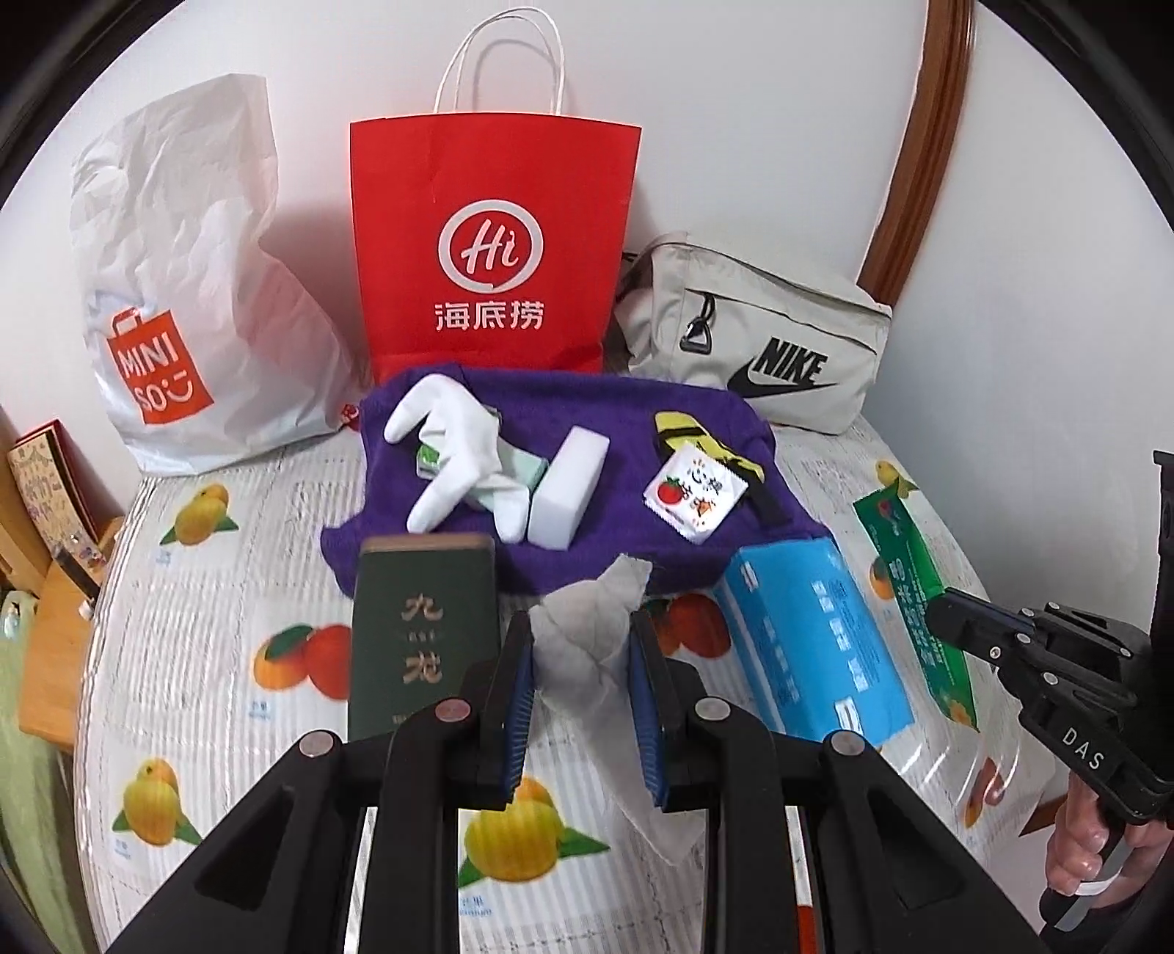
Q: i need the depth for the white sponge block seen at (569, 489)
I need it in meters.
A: around 0.294 m
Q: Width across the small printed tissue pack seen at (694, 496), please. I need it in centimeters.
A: around 6.4 cm
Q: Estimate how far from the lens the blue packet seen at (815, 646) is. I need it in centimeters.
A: around 23.6 cm
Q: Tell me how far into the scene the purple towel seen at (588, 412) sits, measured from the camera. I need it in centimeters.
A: around 42.9 cm
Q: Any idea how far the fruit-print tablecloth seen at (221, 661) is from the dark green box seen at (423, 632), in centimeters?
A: around 17.2 cm
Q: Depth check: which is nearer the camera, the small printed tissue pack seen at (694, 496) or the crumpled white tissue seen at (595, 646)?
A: the crumpled white tissue
